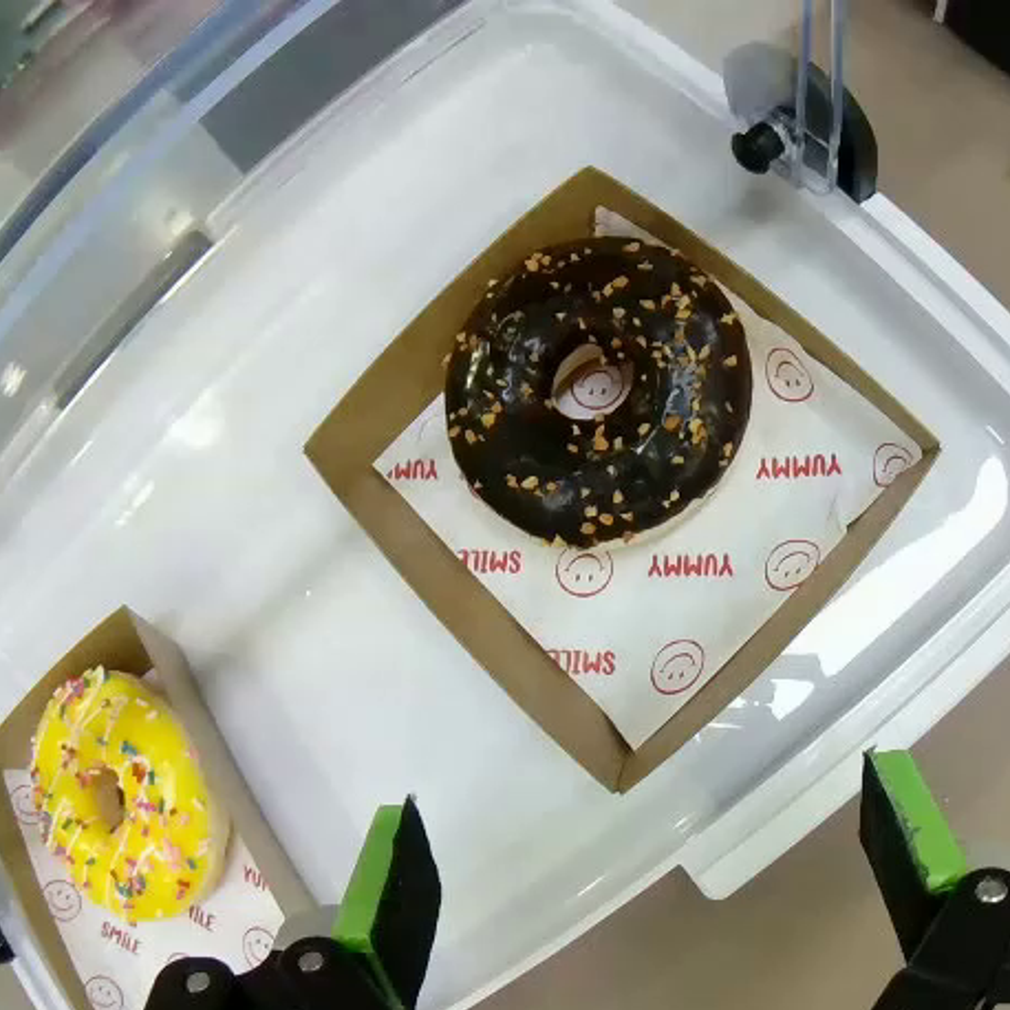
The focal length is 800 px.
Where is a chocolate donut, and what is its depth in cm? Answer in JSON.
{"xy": [600, 479], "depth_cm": 21.6}
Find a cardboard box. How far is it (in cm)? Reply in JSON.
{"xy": [400, 384], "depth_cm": 24.8}
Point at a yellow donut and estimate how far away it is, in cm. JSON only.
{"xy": [144, 858], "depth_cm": 22.3}
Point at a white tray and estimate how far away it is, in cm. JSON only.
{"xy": [164, 497], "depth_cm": 28.1}
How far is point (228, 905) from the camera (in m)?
0.25
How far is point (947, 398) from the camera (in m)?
0.23
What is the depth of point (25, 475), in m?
0.28
